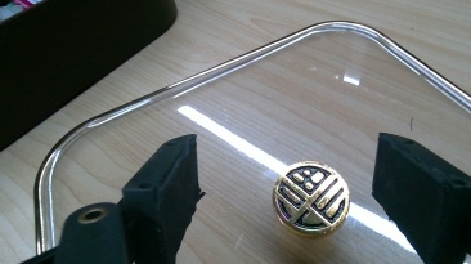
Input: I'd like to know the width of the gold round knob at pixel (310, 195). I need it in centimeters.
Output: 3.1
